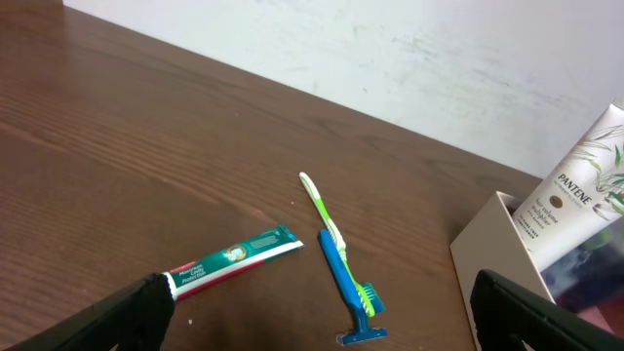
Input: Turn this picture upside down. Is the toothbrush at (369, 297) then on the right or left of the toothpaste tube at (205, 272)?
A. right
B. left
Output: B.
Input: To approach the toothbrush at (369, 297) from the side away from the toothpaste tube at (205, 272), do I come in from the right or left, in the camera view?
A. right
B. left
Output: A.
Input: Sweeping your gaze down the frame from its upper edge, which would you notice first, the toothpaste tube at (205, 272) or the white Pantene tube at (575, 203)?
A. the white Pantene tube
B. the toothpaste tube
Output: A.
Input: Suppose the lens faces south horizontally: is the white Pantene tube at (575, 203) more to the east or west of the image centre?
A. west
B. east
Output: A.
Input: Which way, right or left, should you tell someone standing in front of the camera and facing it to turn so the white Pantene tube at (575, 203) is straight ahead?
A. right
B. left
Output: B.
